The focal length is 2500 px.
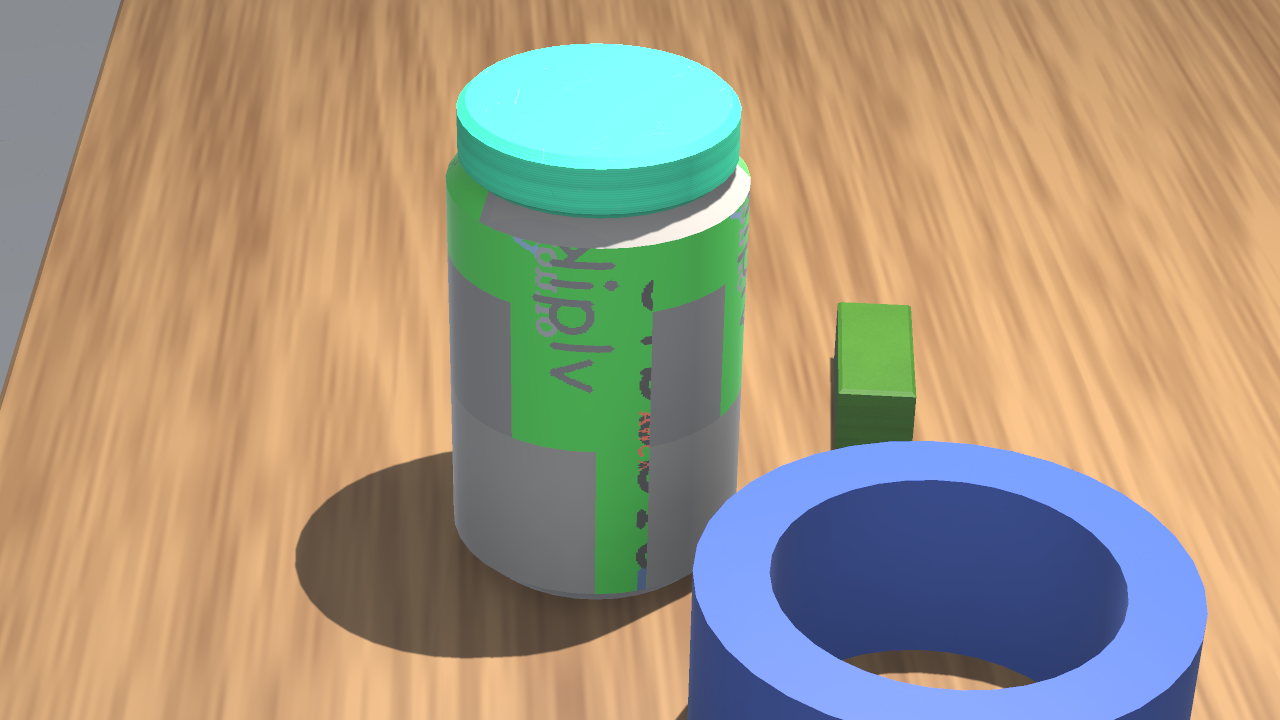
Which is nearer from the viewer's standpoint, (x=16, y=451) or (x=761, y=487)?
(x=761, y=487)

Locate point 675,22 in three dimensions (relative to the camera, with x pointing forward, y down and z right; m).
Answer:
(0.907, -0.123, 0.013)

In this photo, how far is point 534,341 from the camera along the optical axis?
22.18 inches

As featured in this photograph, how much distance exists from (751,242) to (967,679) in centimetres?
21.8

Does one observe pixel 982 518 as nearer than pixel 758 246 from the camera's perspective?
Yes

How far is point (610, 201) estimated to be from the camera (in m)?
0.545

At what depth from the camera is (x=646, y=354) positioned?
56.4cm

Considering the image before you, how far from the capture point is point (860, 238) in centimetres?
76.6

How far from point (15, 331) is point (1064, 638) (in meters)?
2.005

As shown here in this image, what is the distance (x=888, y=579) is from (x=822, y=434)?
0.320 feet

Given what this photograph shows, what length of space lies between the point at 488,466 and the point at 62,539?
0.375ft

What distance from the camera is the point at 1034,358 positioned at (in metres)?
0.706

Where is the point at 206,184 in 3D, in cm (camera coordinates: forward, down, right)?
(79.0, -5.5, -13.7)

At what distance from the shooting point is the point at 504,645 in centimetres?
58.8

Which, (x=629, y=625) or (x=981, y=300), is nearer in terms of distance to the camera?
(x=629, y=625)

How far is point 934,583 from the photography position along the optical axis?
1.900 feet

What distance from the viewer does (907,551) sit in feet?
1.885
